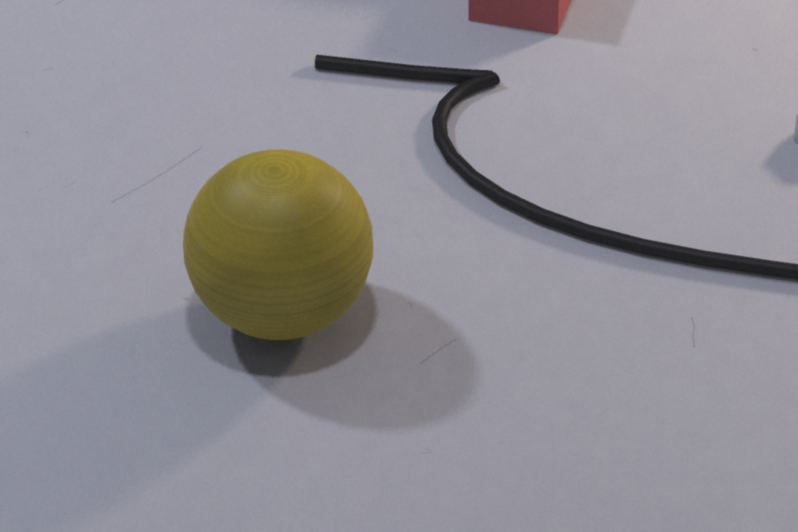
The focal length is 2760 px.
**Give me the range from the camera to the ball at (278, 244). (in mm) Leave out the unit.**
1022

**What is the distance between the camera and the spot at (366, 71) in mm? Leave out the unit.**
1199

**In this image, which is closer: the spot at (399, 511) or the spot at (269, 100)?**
spot at (399, 511)

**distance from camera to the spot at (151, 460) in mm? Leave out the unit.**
1022

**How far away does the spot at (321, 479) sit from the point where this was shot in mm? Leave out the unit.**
1013

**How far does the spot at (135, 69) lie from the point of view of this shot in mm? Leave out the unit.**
1207

